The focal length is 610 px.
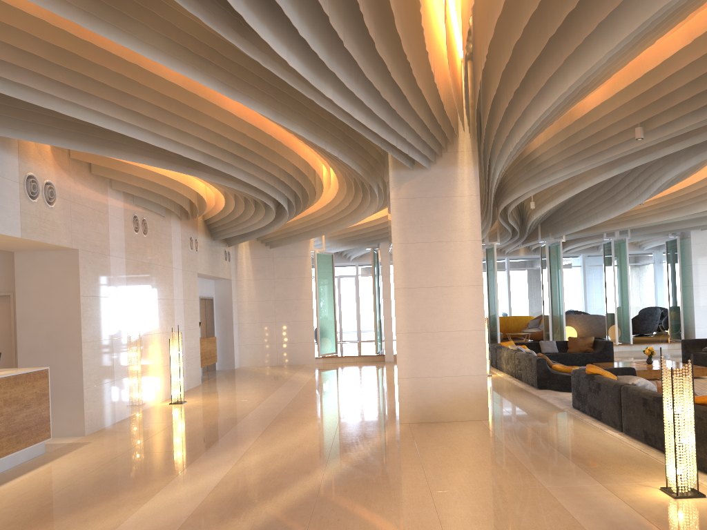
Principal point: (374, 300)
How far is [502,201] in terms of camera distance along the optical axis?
1209 centimetres

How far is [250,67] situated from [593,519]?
4.63 metres

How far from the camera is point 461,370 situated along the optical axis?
27.9ft

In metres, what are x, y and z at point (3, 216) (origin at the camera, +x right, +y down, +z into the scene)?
(-4.12, -0.93, 6.80)

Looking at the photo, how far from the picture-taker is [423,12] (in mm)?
5201

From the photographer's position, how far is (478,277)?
27.9ft

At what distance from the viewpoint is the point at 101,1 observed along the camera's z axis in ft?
13.1

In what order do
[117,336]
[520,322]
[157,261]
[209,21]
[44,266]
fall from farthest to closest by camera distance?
[520,322] → [157,261] → [117,336] → [44,266] → [209,21]

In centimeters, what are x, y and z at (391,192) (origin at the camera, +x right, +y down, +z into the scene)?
(23, -150, 852)

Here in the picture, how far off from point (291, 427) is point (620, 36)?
625 cm

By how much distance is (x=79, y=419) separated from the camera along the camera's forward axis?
8.49 meters

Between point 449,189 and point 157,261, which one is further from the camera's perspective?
point 157,261

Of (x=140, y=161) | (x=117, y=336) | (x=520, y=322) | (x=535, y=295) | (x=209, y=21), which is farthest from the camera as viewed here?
(x=535, y=295)

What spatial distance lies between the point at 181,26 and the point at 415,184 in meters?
4.48

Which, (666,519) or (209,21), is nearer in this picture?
(209,21)

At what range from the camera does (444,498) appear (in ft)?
16.9

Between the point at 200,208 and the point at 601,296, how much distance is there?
59.0 ft

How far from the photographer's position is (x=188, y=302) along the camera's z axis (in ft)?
44.4

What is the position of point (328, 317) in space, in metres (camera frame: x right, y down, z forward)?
(-1.41, 0.54, 18.94)

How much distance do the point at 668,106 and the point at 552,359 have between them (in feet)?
28.7

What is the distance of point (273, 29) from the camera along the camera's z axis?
439cm

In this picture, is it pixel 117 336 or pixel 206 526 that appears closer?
pixel 206 526

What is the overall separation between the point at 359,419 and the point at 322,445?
1670 millimetres
